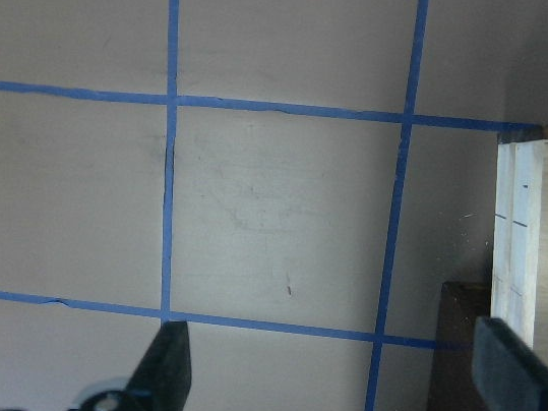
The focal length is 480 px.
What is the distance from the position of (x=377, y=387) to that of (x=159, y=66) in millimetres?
420

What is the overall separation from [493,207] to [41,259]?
1.632ft

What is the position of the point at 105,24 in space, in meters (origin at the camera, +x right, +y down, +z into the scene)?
(-0.171, -0.183, 0.492)

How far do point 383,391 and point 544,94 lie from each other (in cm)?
35.6

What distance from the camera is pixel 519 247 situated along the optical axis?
321mm

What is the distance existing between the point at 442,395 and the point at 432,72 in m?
0.320

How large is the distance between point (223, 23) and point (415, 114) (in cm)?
21.1

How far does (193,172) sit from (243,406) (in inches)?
10.93

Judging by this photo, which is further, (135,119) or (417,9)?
(135,119)

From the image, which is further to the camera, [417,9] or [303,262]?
[303,262]

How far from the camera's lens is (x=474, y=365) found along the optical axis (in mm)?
141

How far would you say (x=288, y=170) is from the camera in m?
0.496

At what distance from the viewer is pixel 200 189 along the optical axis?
0.512 m

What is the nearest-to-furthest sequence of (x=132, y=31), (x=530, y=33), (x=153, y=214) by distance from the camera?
1. (x=530, y=33)
2. (x=132, y=31)
3. (x=153, y=214)

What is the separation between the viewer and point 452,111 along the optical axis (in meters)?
0.464

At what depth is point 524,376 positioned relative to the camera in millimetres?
107

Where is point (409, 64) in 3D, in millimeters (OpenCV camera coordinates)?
(133, -138, 461)

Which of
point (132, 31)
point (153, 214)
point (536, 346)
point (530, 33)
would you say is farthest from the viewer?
point (153, 214)

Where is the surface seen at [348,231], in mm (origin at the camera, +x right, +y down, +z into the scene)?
(79, 27, 500)

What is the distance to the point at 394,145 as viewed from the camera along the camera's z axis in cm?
47.7

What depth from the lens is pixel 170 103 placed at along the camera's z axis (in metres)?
0.498

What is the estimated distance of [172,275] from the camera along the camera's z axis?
535 millimetres
